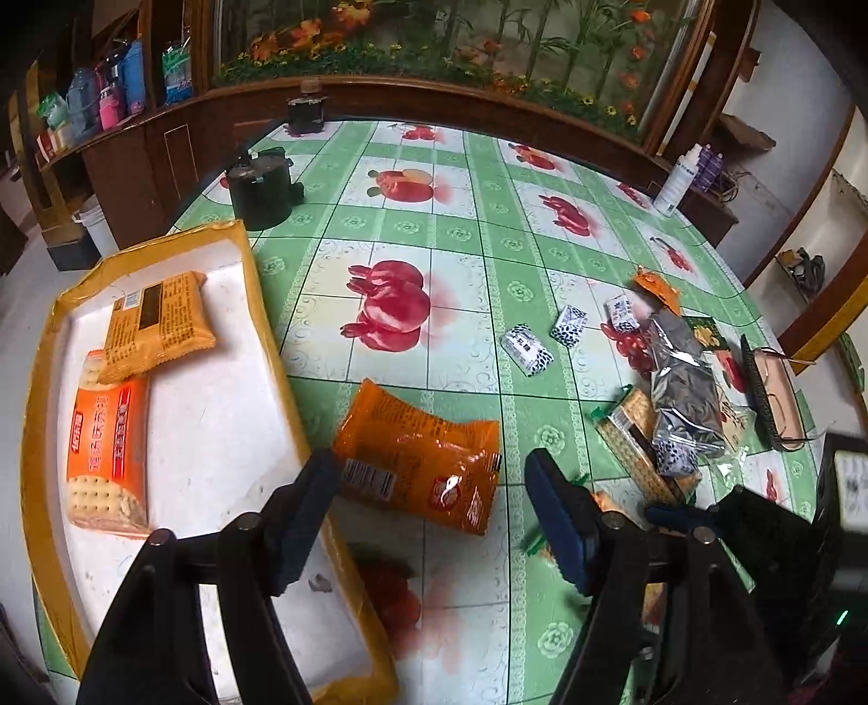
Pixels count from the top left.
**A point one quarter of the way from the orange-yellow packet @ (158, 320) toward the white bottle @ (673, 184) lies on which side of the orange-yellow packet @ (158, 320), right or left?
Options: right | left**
right

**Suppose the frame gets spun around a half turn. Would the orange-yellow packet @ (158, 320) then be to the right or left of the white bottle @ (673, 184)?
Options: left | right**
right

